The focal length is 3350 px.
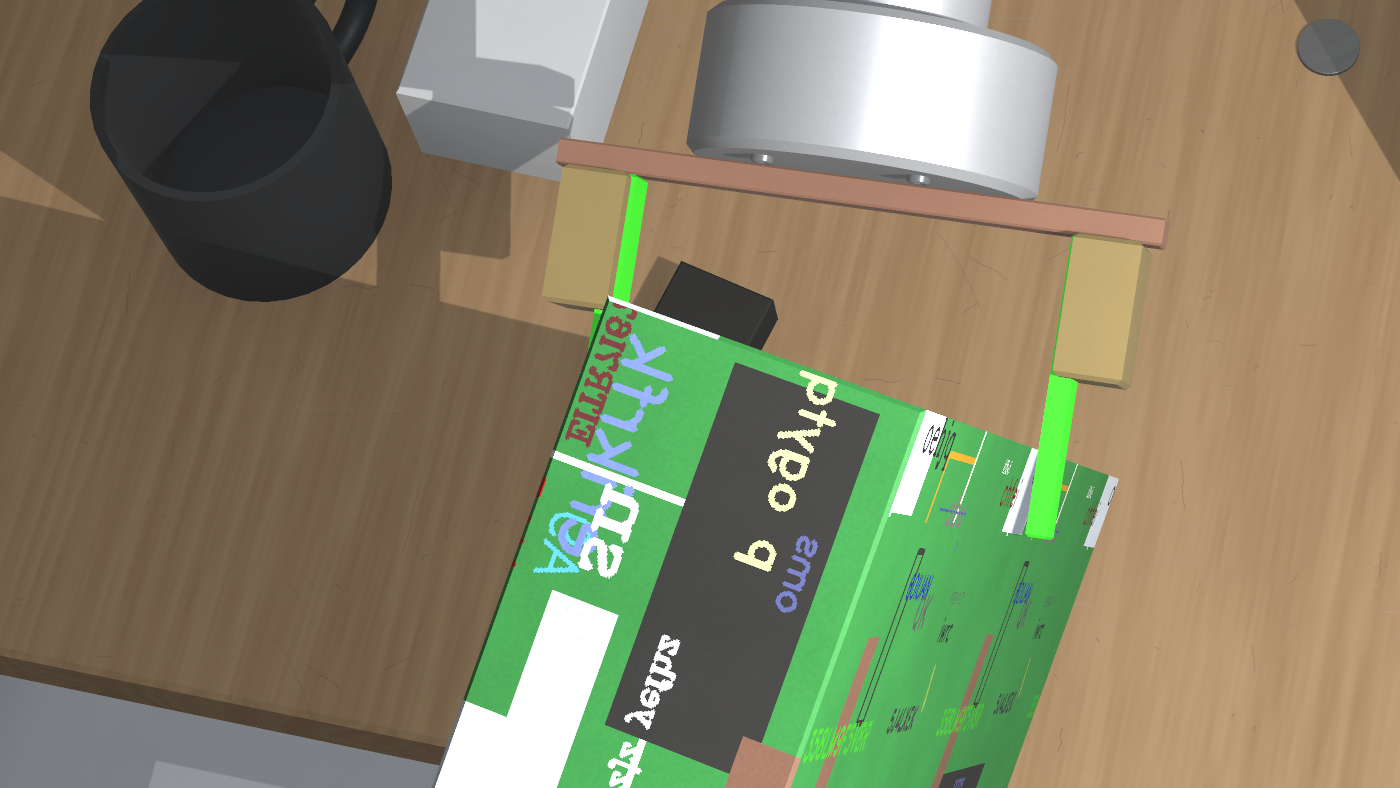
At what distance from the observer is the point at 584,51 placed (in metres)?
1.044

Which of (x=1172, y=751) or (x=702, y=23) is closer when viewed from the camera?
(x=1172, y=751)

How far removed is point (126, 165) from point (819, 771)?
0.478 m

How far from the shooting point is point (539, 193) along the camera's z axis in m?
1.077

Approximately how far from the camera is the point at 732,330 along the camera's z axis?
3.390ft

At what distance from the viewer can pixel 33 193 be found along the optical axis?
43.25 inches

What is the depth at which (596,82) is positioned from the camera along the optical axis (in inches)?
41.57

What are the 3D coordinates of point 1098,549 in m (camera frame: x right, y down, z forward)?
(0.120, 0.047, 1.011)

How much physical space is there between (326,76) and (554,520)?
513 mm

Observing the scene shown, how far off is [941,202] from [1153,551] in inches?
12.47

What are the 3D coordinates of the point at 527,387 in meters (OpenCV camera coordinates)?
(-0.054, -0.002, 1.053)

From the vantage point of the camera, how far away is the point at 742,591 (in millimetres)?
578

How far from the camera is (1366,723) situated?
982 millimetres

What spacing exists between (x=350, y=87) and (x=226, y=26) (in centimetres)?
5.7

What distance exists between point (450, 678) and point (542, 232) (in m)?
0.150

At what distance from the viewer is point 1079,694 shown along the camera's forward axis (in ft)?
3.265

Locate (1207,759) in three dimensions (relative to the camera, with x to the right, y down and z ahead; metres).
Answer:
(0.149, 0.107, 0.984)

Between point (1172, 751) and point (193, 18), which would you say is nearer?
point (1172, 751)

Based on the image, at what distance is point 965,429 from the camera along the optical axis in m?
0.616

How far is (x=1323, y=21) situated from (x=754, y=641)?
54.8 cm
